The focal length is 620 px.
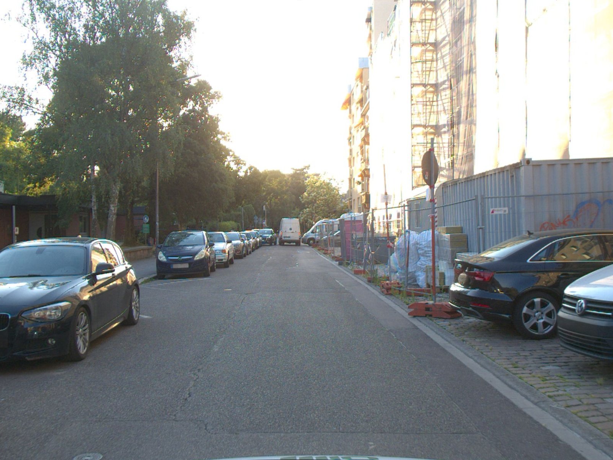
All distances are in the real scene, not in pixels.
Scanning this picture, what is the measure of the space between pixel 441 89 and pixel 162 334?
2469cm

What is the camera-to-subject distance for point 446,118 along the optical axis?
2972 centimetres

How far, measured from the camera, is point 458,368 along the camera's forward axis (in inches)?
276

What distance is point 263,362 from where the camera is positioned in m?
7.18

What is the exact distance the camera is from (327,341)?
8.42 m

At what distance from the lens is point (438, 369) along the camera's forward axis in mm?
6866

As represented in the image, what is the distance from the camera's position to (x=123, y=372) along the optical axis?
6.64 m

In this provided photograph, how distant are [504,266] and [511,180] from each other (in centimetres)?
364

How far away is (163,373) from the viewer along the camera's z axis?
6.73m

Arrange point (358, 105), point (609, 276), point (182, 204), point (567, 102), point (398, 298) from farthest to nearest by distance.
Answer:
point (358, 105) > point (182, 204) > point (567, 102) > point (398, 298) > point (609, 276)

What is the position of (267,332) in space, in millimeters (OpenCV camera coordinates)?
(-576, 1441, 9083)

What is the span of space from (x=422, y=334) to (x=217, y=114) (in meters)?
41.2

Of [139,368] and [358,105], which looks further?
[358,105]

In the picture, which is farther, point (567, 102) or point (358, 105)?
point (358, 105)

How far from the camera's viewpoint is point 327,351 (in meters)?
7.75

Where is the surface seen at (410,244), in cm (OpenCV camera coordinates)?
(273, 36, 1630)

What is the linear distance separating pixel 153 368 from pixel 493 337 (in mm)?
4663

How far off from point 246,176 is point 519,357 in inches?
2618

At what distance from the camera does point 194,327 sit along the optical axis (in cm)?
958

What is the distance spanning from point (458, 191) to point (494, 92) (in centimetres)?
900

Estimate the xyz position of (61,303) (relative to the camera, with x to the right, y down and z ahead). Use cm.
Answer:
(-277, 79, 693)

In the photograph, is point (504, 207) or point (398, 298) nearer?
point (504, 207)

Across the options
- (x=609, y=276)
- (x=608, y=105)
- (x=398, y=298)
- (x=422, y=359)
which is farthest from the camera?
(x=608, y=105)
